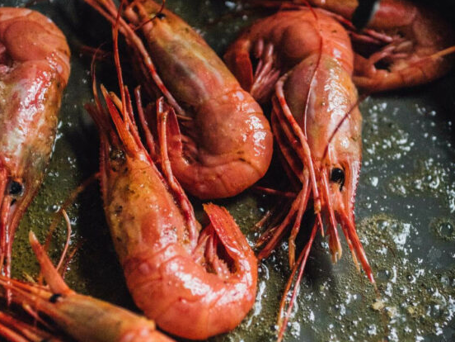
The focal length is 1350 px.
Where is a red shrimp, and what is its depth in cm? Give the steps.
Location: (307, 119)
Opposite edges: (286, 10), (334, 258)
Size in the image = sqrt((334 - 286)^2 + (258 - 10)^2) = 253 px
Actual size: about 10.7 cm
Depth = focal length * actual size / size in the image = 1350 * 10.7 / 253 = 57.1 cm
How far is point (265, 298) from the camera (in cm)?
54.1
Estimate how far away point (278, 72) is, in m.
0.60
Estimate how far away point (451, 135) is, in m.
0.59
